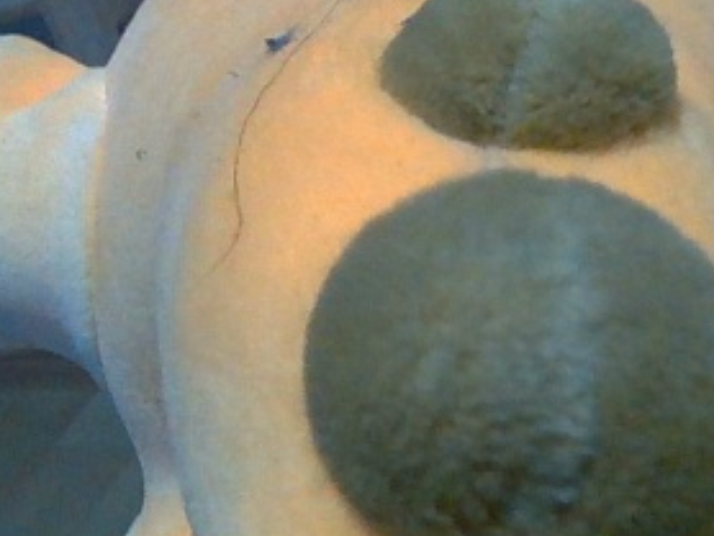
Give the depth of the point at (65, 139) relative to the camera. (in millimeters) A rough figure will do. Format: JSON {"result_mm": 129}
How far from the camera would you say the point at (291, 211) is in millimeters? A rough figure will do. Format: JSON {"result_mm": 68}
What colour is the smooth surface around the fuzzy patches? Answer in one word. Tan
Between the point at (291, 211) and the point at (355, 488), how far is it in millimeters? A rough figure will do. Format: JSON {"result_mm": 19}
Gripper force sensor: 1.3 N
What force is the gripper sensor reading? 1.3 N
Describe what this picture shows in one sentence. A close-up of a pale, tan-coloured surface with two dark, fuzzy rounded patches on it and a thin dark hair-like line nearby.
Estimate depth: the point at (232, 429). (in millimeters) A rough figure will do. Format: JSON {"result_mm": 67}
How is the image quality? Grainy and slightly blurry
